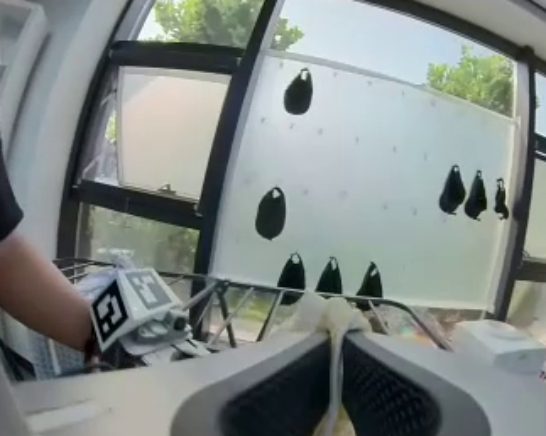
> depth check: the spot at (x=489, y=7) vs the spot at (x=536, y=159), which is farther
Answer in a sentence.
It would be the spot at (x=536, y=159).
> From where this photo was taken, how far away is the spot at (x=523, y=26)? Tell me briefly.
Somewhere near 81.1cm.
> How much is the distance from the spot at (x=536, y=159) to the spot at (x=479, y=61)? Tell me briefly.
75.2cm or so.
